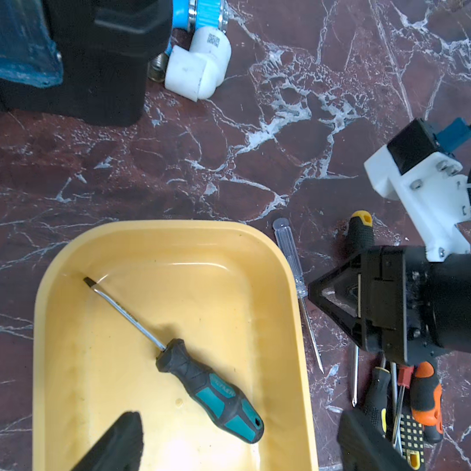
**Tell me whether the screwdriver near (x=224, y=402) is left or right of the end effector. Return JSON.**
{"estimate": "left"}

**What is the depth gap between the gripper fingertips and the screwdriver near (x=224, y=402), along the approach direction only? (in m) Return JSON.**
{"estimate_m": 0.085}

